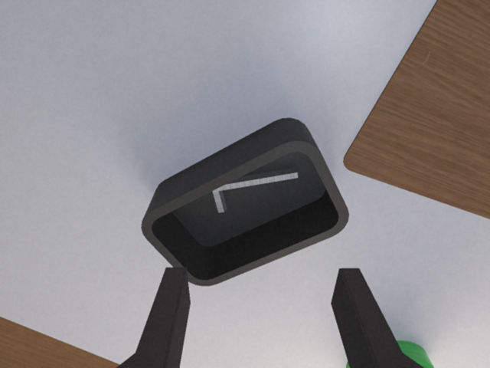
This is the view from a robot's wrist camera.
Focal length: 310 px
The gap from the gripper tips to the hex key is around 0.09m.
